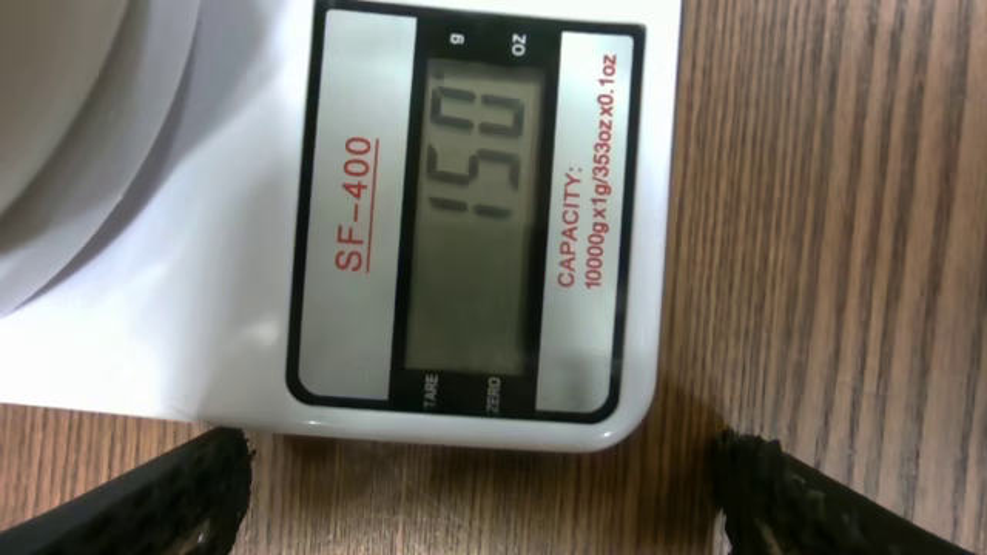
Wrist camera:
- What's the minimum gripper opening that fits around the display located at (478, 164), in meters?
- 0.020 meters
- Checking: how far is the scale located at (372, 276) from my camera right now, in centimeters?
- 8.4 centimeters
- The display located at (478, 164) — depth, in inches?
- 3.3 inches
